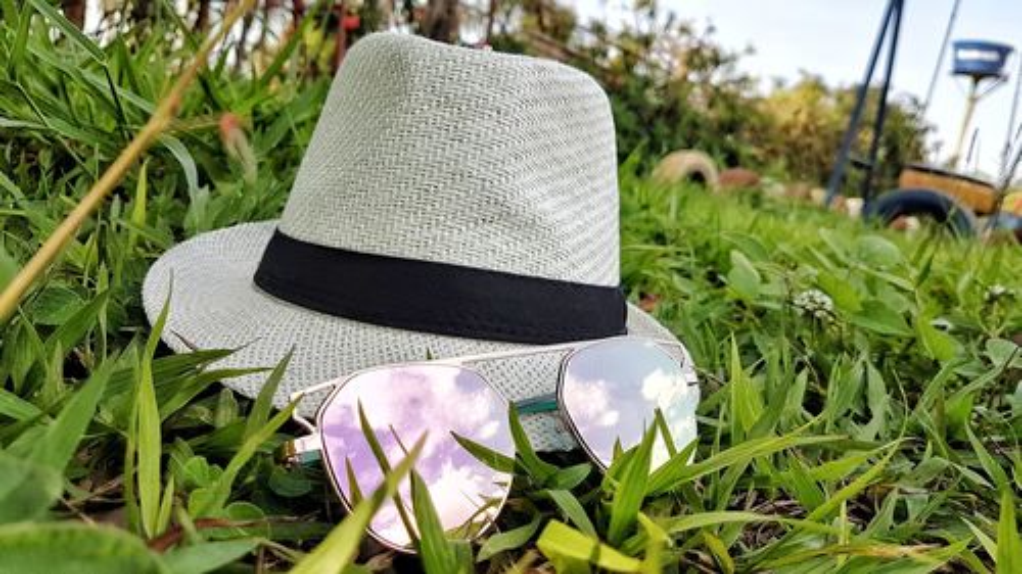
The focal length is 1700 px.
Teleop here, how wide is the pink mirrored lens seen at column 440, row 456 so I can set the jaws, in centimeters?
Somewhere near 6.5cm.
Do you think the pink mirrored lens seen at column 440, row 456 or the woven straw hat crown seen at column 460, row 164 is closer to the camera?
Looks like the pink mirrored lens.
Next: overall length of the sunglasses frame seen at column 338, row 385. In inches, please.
Roughly 5.7in.
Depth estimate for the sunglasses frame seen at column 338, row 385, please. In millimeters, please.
Estimated at 594mm.
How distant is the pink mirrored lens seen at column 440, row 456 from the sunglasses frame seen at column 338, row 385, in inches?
1.7in
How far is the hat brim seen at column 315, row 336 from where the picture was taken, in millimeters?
About 666mm from the camera.
